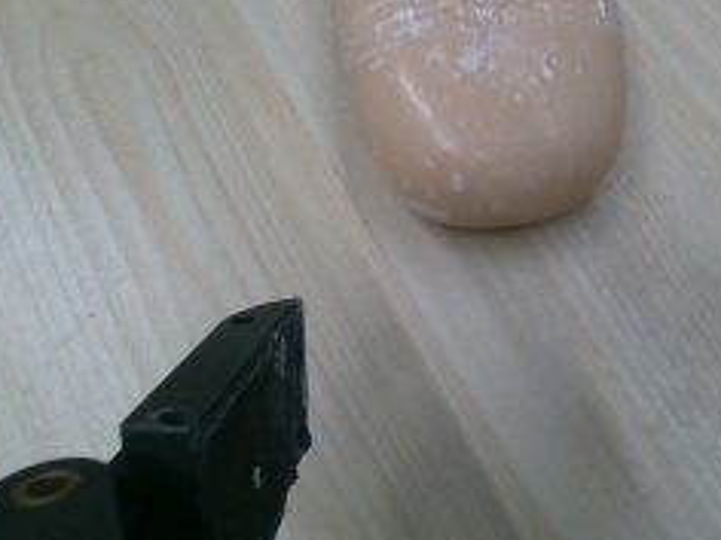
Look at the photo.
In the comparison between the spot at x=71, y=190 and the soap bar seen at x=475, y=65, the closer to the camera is the soap bar seen at x=475, y=65.
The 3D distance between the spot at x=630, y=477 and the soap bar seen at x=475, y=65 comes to nine centimetres.
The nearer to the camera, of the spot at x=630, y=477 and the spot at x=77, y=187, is the spot at x=630, y=477.
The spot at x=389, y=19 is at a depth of thirteen centimetres.
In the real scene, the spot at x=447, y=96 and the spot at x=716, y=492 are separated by nine centimetres, point to point.
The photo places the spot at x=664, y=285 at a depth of thirteen centimetres.
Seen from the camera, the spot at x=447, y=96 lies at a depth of twelve centimetres.
